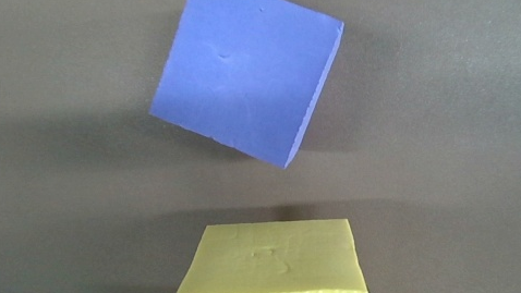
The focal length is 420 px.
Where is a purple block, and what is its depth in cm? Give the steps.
Position in the image: (252, 55)
Edge pixels: (174, 41), (317, 96)
Apparent span = sqrt((317 - 174)**2 + (96 - 41)**2) = 153 px
Physical span ~ 5.9 cm
Depth = focal length * physical span / apparent span = 420 * 5.9 / 153 = 16.2 cm
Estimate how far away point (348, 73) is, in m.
0.218
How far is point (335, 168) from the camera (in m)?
0.224
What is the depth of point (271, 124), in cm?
16.2
